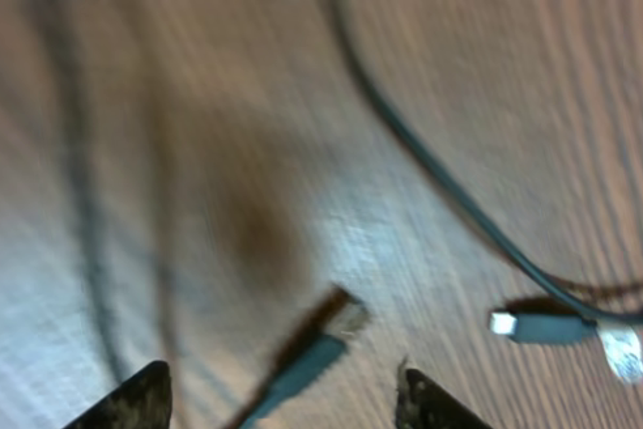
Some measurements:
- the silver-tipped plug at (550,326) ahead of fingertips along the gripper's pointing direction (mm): 48
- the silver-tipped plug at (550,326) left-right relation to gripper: right
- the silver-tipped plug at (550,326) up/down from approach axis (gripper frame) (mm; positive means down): 21
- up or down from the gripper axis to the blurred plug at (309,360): down
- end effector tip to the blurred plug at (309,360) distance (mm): 43
